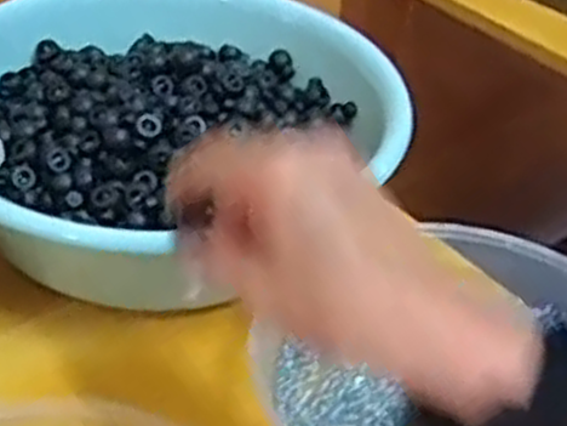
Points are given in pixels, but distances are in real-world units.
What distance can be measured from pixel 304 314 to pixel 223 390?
19.3 centimetres

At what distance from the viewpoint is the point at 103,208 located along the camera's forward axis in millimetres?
535

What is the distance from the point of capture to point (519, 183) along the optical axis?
1.184m

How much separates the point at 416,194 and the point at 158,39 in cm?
58.1

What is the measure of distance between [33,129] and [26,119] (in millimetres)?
14

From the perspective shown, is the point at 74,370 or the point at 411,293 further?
the point at 74,370

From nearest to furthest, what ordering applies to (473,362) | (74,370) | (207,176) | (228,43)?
(473,362), (207,176), (74,370), (228,43)

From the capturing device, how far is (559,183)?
116.7 cm

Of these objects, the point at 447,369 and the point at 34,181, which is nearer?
the point at 447,369

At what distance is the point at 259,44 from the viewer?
0.694 m

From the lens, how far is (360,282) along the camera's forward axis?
0.338 m

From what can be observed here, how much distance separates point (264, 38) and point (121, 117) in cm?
16.2

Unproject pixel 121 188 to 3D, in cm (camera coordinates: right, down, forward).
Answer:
(-9.3, -1.4, 54.2)

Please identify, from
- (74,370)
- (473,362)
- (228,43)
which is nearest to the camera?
(473,362)

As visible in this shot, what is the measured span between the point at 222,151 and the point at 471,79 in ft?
2.655

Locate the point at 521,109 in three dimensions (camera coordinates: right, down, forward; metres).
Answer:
(0.263, -0.114, 1.137)

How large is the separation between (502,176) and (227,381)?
733mm

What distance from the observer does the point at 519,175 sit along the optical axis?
1178mm

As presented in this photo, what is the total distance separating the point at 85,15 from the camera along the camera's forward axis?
2.207 ft

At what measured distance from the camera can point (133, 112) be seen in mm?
561

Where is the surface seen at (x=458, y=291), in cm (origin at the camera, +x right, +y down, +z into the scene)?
(5.7, 2.7, 33.1)

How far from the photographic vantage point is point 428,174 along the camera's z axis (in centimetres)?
120.5
